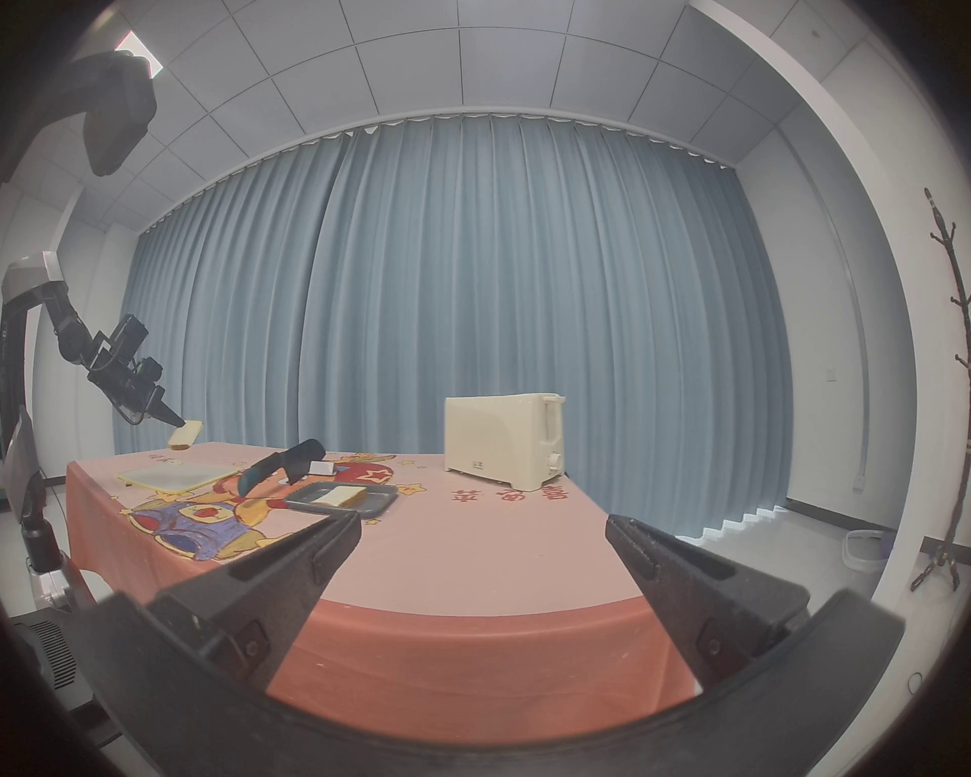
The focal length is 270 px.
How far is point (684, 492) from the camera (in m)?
1.185
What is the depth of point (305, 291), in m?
1.240
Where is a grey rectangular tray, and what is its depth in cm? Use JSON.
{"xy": [379, 498], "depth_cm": 37.5}
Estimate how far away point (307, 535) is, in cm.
7.1
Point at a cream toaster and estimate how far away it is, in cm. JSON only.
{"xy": [497, 438], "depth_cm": 45.0}
